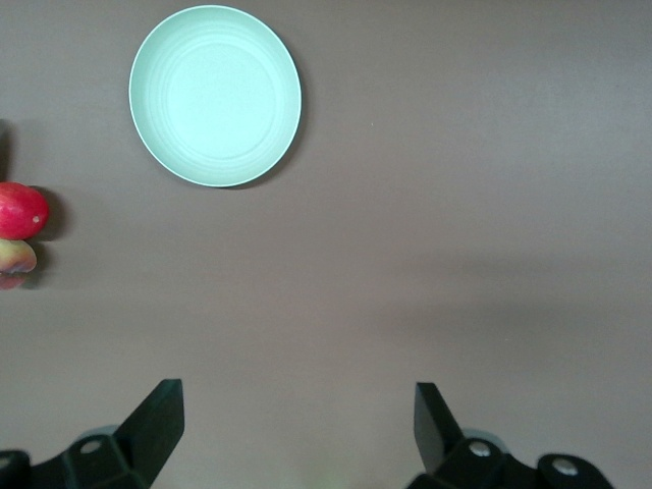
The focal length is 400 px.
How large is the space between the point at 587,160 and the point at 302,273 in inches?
16.83

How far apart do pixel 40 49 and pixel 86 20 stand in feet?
0.248

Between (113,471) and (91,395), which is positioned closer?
(113,471)

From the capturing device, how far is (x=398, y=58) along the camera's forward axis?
52.1cm

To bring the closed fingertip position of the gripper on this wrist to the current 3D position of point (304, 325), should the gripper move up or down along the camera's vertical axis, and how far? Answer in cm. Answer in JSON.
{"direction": "down", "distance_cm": 6.0}

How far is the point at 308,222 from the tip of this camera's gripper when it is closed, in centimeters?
41.3

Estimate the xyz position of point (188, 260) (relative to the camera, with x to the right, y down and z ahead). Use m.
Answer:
(-0.206, 0.021, 0.582)

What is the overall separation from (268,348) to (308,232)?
0.191 metres

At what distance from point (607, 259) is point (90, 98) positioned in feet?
2.509

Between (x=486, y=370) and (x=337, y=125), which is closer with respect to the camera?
(x=337, y=125)

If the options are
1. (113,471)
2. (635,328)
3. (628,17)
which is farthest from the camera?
(635,328)

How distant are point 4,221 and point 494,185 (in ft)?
2.163

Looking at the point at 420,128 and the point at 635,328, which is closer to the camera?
the point at 420,128

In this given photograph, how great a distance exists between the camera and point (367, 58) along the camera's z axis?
0.522m

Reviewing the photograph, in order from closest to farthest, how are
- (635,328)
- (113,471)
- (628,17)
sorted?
(113,471)
(628,17)
(635,328)

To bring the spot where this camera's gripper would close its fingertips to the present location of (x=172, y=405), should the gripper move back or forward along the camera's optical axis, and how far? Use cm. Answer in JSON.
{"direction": "back", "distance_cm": 2.3}

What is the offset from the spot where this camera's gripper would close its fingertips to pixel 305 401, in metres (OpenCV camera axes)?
(-0.026, 0.186, 0.456)

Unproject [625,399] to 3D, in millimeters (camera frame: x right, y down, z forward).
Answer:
(452, 235, 596)

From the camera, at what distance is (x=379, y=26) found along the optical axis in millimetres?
514

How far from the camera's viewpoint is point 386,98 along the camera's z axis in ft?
1.741

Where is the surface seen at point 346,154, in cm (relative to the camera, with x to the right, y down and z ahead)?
(2.5, -12.7, 54.6)

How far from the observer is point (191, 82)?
53.1 cm

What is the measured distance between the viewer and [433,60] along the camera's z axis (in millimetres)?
520

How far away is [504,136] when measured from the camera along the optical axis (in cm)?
53.5

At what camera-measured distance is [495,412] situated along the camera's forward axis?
61.0 cm

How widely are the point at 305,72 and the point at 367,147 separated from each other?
0.129 meters

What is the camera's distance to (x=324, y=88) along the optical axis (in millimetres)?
530
